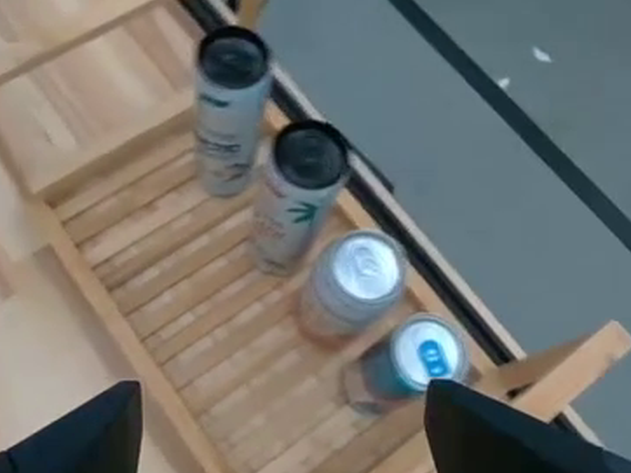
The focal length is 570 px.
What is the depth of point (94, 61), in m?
0.586
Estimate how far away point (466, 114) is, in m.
1.563
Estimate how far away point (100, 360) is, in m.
0.488
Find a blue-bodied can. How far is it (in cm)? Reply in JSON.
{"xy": [419, 355], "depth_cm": 36.6}
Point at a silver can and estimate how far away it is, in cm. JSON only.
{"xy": [356, 281], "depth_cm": 39.0}
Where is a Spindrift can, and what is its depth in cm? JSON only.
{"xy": [232, 54], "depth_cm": 40.5}
